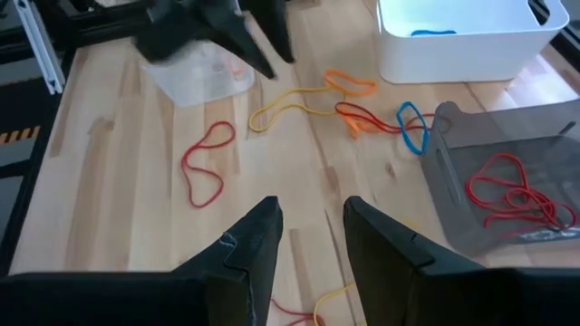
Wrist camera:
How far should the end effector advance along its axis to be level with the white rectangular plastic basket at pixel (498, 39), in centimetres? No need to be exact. 26 cm or so.
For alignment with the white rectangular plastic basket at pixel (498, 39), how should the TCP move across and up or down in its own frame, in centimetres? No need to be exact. 22 cm to the right and 7 cm up in the gripper's own frame.
